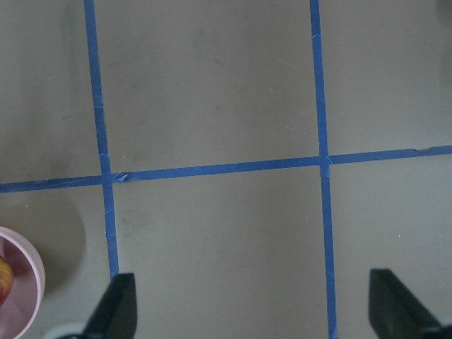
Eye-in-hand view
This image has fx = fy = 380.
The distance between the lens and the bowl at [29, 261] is 14 inches.
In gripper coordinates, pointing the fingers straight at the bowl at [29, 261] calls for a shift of 8 inches to the left and 3 inches down.
